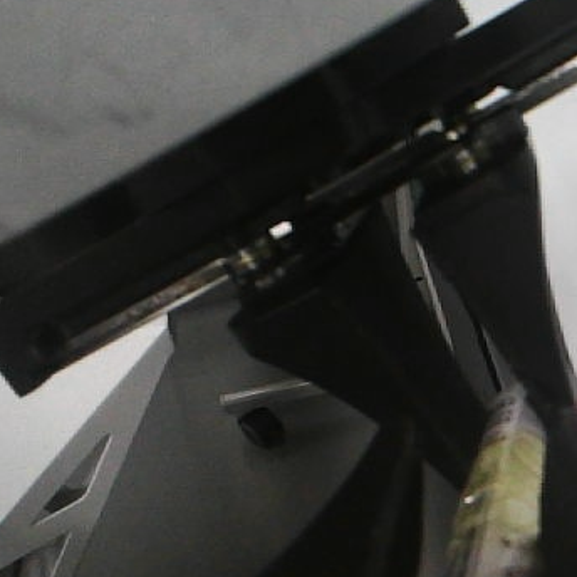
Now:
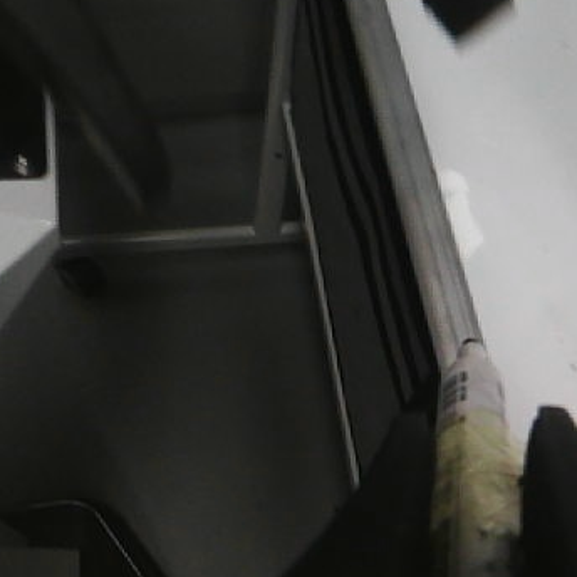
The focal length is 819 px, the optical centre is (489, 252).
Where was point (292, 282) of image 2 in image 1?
hidden
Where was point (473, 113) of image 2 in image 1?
hidden
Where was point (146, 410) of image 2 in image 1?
hidden
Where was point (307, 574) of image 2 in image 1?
on the gripper
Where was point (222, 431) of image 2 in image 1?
hidden
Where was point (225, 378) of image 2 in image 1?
hidden
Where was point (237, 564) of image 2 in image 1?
out of view
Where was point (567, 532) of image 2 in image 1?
on the gripper
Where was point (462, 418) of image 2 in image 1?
on the gripper
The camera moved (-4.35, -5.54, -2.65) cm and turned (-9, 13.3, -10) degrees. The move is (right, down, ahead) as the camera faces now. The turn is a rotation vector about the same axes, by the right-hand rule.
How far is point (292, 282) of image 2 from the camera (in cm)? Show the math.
In image 1: hidden, so can't triangulate
Depth ≈ 117.0 cm
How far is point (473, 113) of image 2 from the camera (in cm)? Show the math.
In image 1: hidden, so can't triangulate
Depth ≈ 35.4 cm
